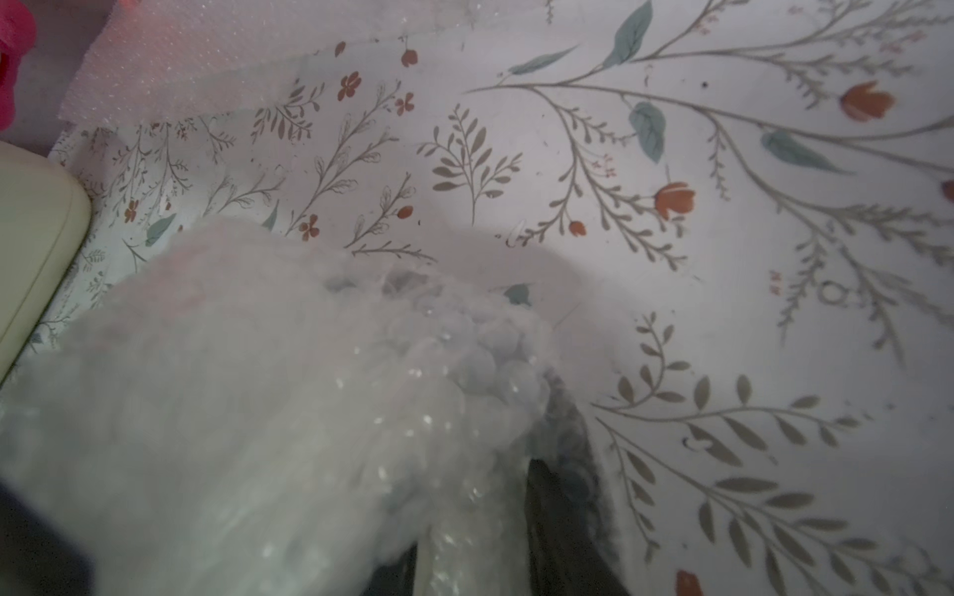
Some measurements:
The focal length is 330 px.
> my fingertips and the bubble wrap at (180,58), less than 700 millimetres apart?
Yes.
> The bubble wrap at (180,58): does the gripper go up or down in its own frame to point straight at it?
Up.
